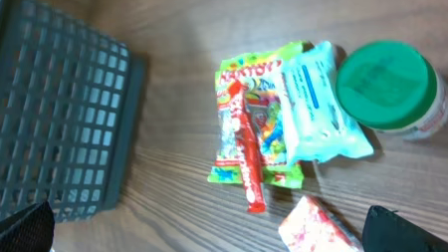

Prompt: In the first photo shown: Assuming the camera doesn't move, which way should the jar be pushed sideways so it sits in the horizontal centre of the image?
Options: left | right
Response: left

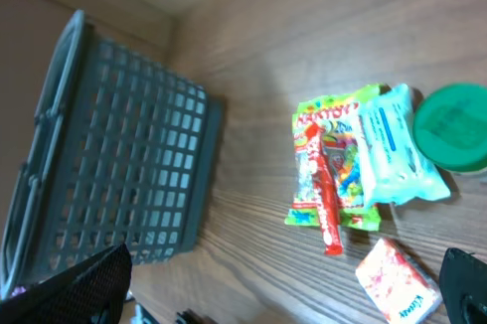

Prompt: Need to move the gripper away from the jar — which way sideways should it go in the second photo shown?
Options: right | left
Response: left

